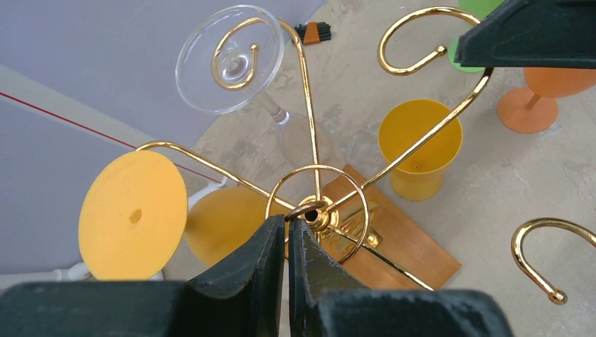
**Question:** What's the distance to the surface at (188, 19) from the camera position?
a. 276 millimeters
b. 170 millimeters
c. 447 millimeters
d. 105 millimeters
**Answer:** c

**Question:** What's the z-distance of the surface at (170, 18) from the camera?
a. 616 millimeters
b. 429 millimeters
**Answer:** b

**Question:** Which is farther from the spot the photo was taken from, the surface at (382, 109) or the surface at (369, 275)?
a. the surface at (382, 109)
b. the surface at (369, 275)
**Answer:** a

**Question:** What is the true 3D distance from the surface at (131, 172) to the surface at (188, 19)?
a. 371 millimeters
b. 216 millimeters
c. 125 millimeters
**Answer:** a

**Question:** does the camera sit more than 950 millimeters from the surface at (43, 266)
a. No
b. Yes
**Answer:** a

